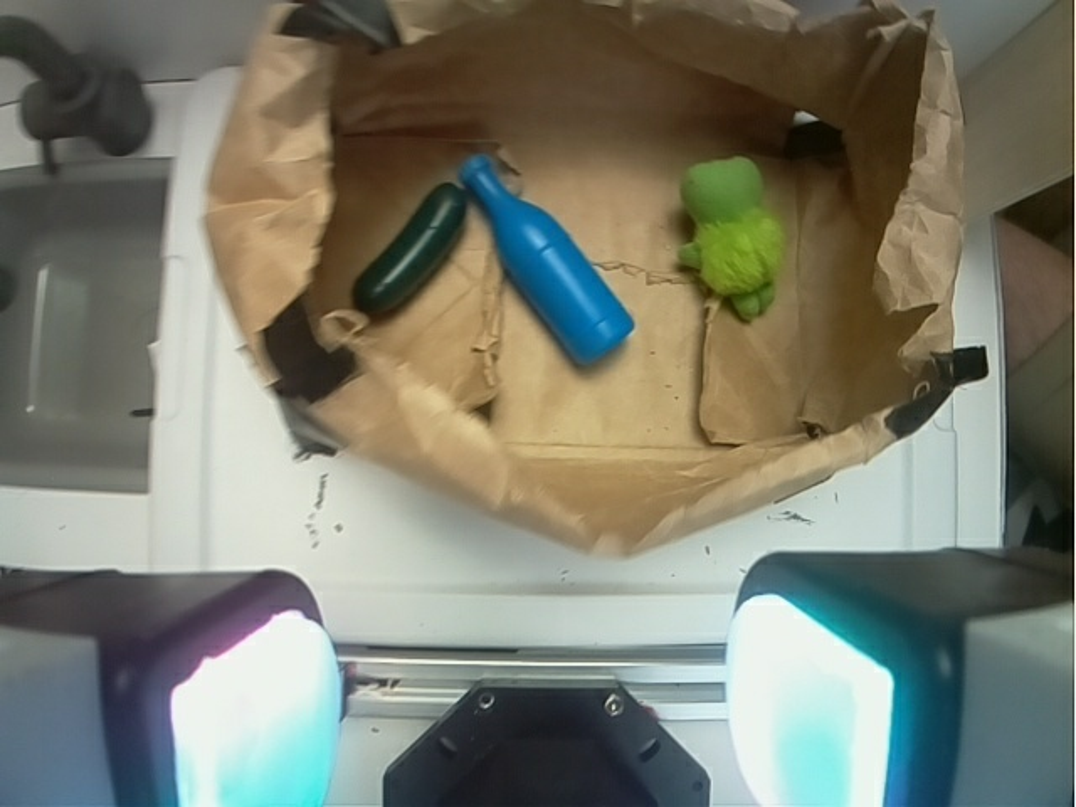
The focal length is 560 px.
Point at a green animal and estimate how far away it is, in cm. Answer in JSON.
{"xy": [737, 247], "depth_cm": 24.7}
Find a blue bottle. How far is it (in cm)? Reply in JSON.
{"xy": [547, 268], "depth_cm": 25.4}
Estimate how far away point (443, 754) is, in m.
0.251
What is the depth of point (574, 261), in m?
0.254
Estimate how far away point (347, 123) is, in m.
0.264
